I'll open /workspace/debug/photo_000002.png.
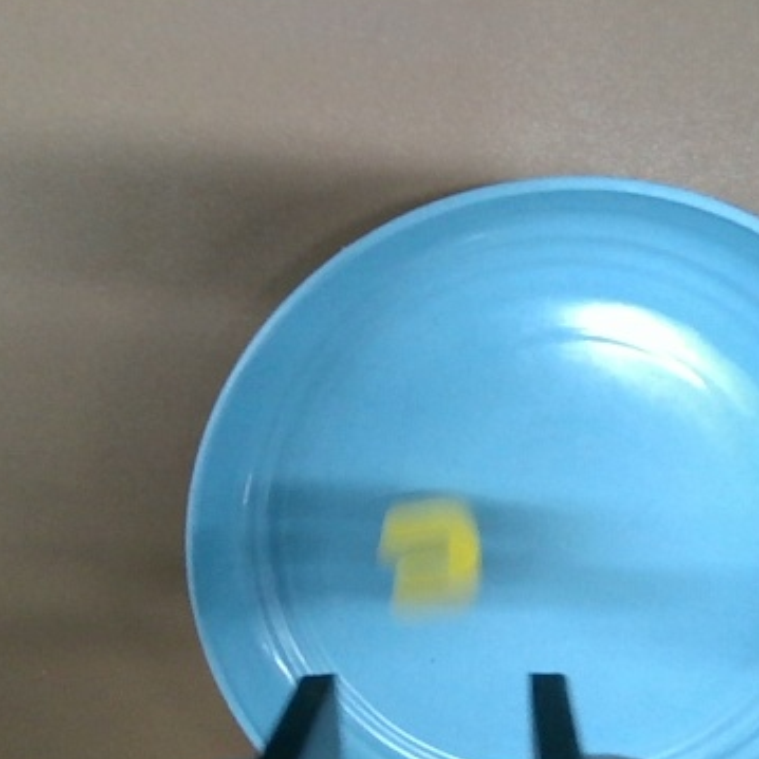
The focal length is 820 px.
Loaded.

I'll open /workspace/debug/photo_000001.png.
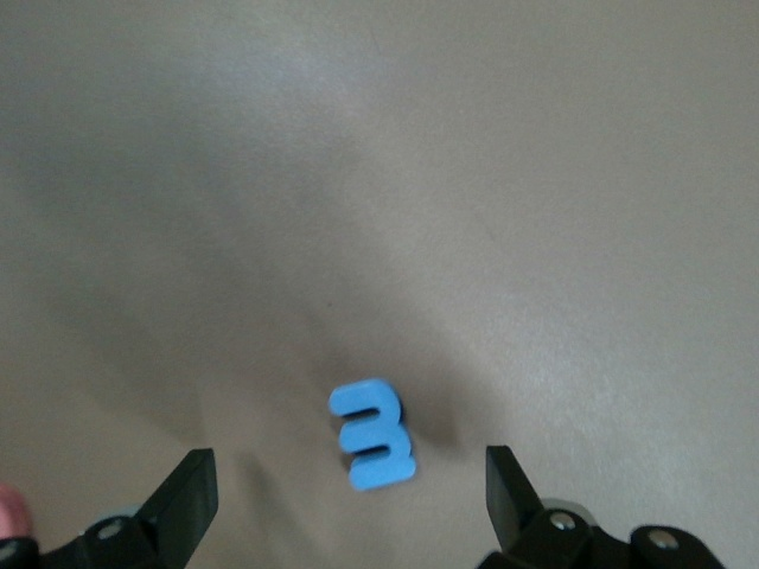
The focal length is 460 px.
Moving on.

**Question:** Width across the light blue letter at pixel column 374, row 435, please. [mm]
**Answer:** Approximately 24mm.

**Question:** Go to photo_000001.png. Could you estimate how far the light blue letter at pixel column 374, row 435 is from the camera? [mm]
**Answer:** Estimated at 163mm.

